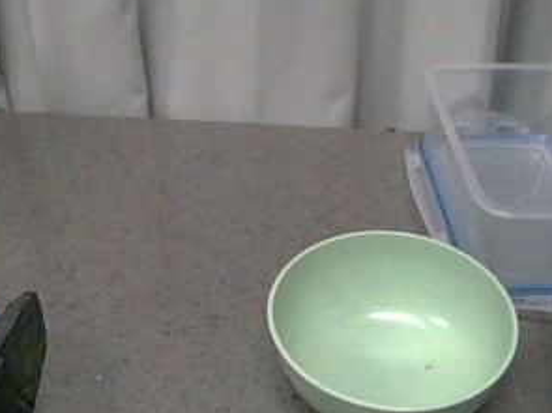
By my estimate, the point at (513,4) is 63.6cm from the camera.
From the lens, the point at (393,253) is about 45.8cm away.
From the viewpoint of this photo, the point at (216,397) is 43.0cm away.
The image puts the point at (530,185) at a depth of 59.7cm.
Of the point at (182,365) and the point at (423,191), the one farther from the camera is the point at (423,191).
